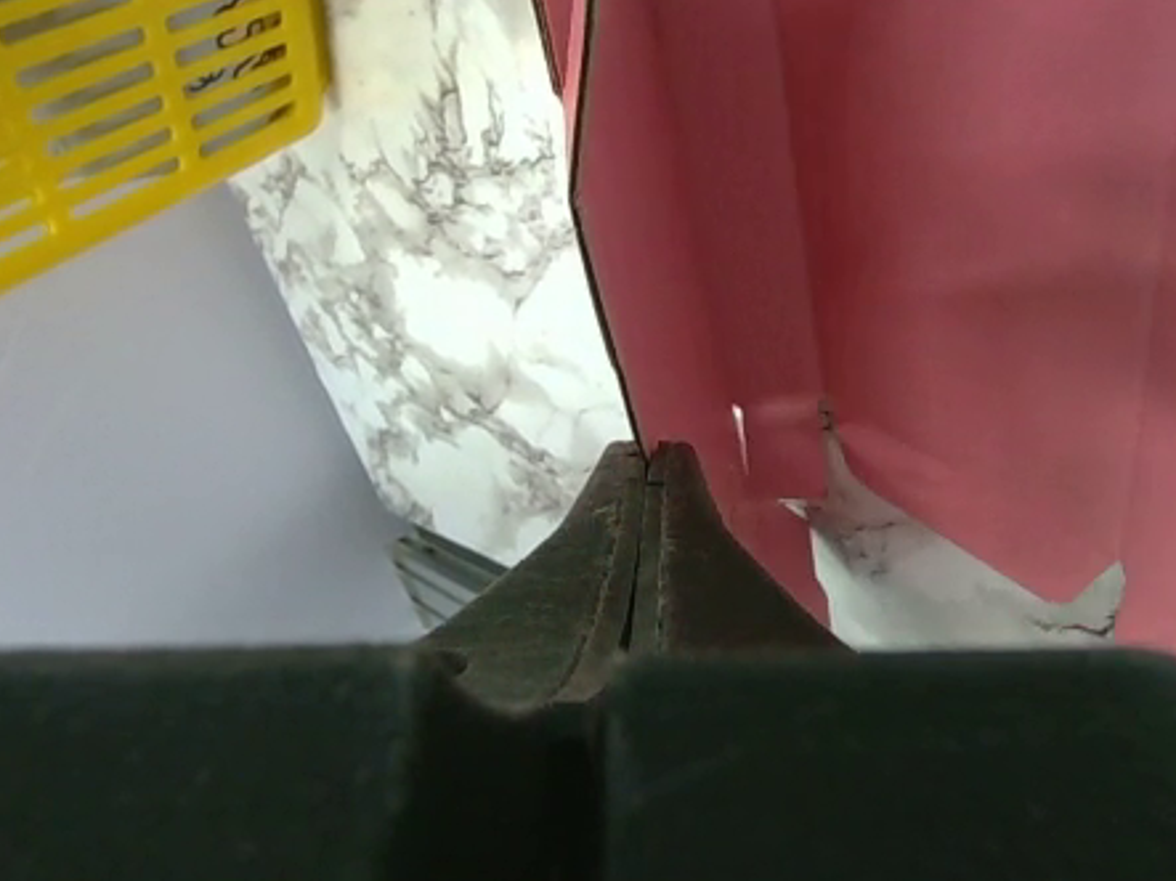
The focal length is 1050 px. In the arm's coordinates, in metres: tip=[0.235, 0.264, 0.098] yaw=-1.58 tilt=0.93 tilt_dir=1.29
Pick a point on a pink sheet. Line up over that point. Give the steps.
Pink sheet: at (959, 168)
Going straight down, the gripper lands at: (1018, 267)
Offset right in the image ~ -0.015 m
Offset up in the image ~ 0.014 m
Image right, in the arm's axes = (cos(yaw), sin(yaw)) = (cos(-1.58), sin(-1.58)) = (-0.009, -1.000)
Image up, in the arm's axes = (-sin(yaw), cos(yaw)) = (1.000, -0.009)
Move = offset right * image right + offset up * image up = -0.015 * (-0.009, -1.000) + 0.014 * (1.000, -0.009) = (0.014, 0.015) m
Goal = tip + move = (0.235, 0.264) + (0.014, 0.015) = (0.249, 0.279) m
Distance to move = sqrt(0.014**2 + 0.015**2) = 0.021 m
Lined up to begin with (within 0.02 m)? 0.021 >= 0.02, so no
